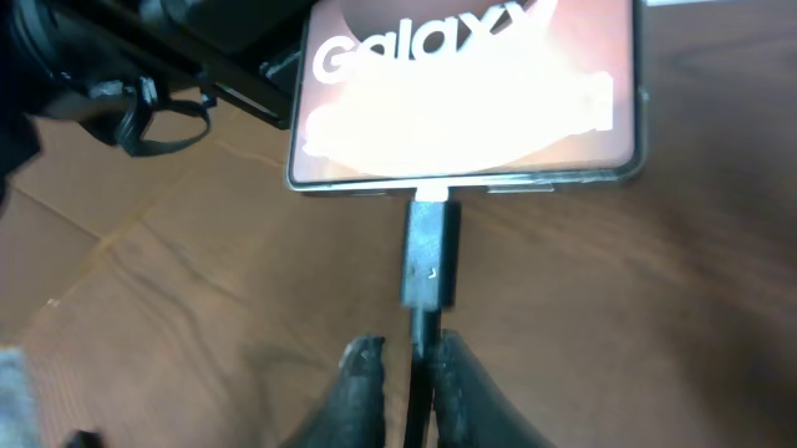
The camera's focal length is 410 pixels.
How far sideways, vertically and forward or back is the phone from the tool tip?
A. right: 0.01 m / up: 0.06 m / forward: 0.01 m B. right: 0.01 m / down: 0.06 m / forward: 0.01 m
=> A. right: 0.01 m / up: 0.06 m / forward: 0.01 m
